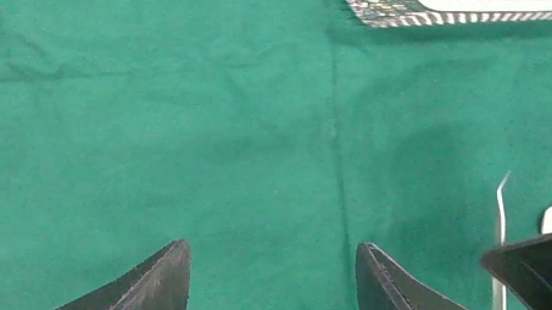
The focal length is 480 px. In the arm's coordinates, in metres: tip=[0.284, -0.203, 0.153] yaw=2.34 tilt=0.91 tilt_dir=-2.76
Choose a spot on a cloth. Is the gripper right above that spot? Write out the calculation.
Cloth: pixel (137, 73)
Where the gripper would land: (178, 214)
Offset right in the image ≈ -0.022 m
Offset up in the image ≈ 0.077 m
Image right, in the arm's axes = (cos(yaw), sin(yaw)) = (cos(2.34), sin(2.34)) = (-0.696, 0.718)
Image up, in the arm's axes = (-sin(yaw), cos(yaw)) = (-0.718, -0.696)
Move = offset right × image right + offset up × image up = -0.022 × (-0.696, 0.718) + 0.077 × (-0.718, -0.696) = (-0.040, -0.069) m
New position = tip + move = (0.284, -0.203) + (-0.040, -0.069) = (0.244, -0.272) m
Distance to move = √((-0.040)² + (-0.069)²) = 0.080 m
Lined up (within 0.02 m)? 0.080 ≥ 0.02, so no
